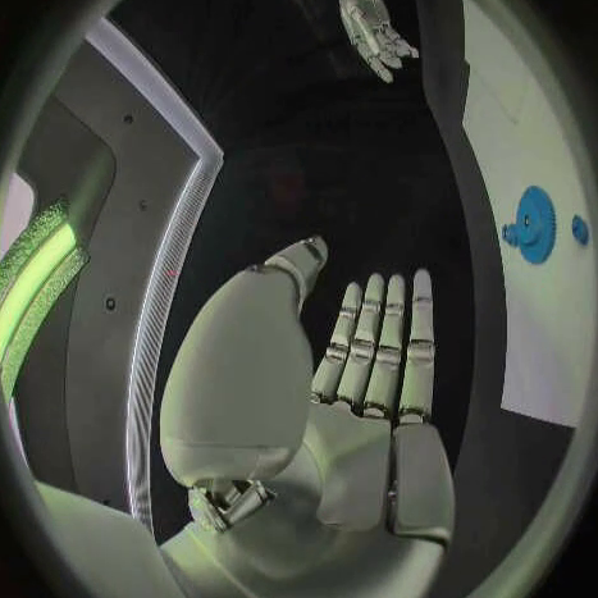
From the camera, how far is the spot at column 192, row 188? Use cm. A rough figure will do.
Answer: 111 cm
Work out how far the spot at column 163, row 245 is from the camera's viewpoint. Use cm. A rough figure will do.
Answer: 107 cm
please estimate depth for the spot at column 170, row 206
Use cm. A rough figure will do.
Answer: 105 cm
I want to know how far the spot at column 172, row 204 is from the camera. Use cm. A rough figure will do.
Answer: 105 cm
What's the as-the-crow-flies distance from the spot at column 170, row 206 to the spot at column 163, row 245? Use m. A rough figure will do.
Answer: 0.25 m
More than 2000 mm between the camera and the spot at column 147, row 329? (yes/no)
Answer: no
